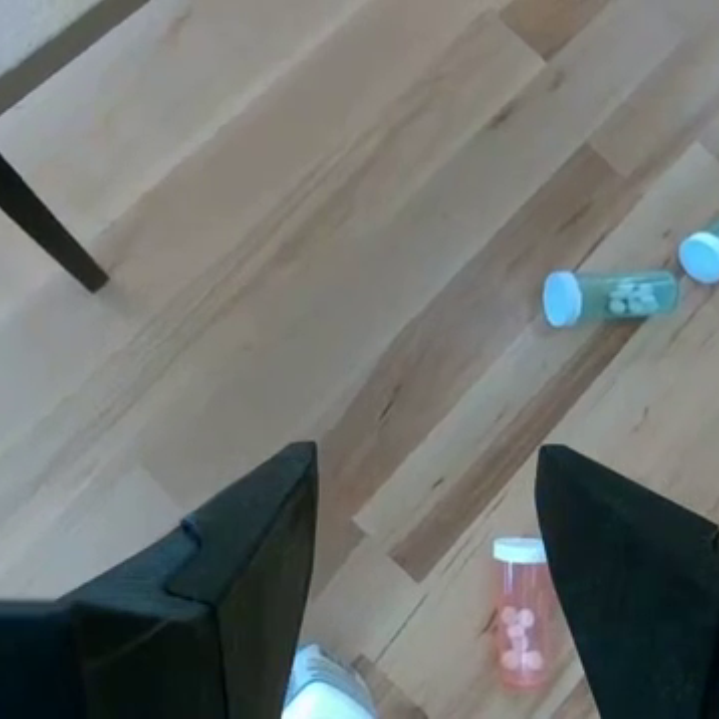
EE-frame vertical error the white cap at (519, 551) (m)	down 0.121
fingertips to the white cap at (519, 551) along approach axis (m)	0.146
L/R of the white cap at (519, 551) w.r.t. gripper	right
